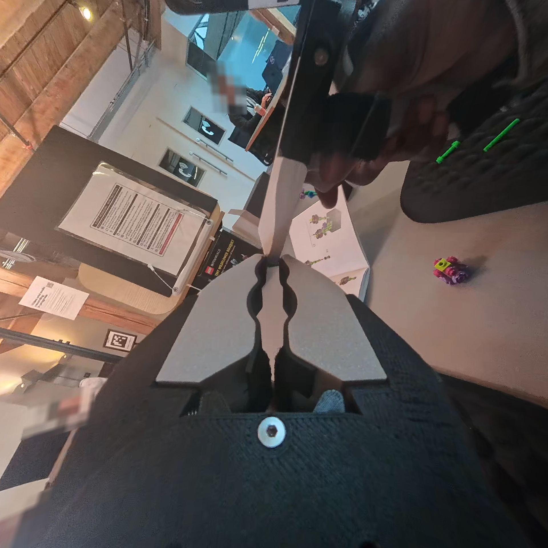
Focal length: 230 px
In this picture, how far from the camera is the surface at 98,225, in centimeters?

55.5 cm.

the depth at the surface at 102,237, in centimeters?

55.5 cm.

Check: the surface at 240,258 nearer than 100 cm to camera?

Yes.

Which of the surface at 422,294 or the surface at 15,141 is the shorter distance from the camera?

The surface at 422,294.

